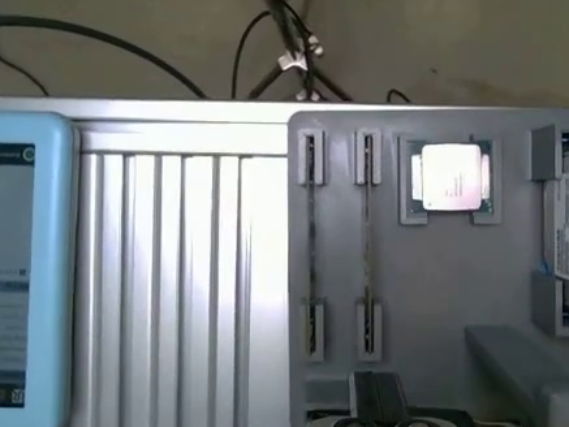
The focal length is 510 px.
Prompt: i need the depth for the ribbed metal tabletop at x=179, y=268
A) 511 millimetres
B) 359 millimetres
Response: B

Prompt: From the viewpoint of this shot, is the spot at x=311, y=361 under 500 millimetres away?
A) No
B) Yes
Response: B

Prompt: Is the spot at x=54, y=57 nearer to the point the photo was taken from than the thin ram stick at x=366, y=247?
A) No
B) Yes
Response: A

Prompt: Please tell me the depth of the grey slotted holder plate at x=438, y=293 as seen from the camera.
A) 333 millimetres
B) 162 millimetres
Response: A

Prompt: How far does the spot at x=180, y=400 lie from the point of view of this shot?
A) 768 millimetres
B) 80 millimetres
C) 170 millimetres
D) 361 millimetres
Response: D

